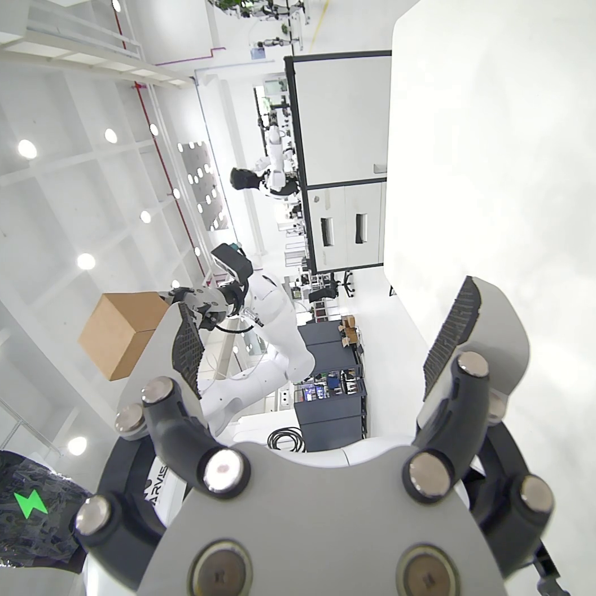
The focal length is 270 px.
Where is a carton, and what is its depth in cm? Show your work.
Position in the image: (124, 333)
Opposite edges: (97, 367), (140, 292)
Size in pixels = √((140 - 97)² + (367 - 292)²) = 86 px
Actual size ≈ 11.0 cm
Distance = focal length · actual size / size in pixels = 270 · 11.0 / 86 = 34.5 cm
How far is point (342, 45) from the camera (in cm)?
288.9
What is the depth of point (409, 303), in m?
0.647
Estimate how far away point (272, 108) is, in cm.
472.9
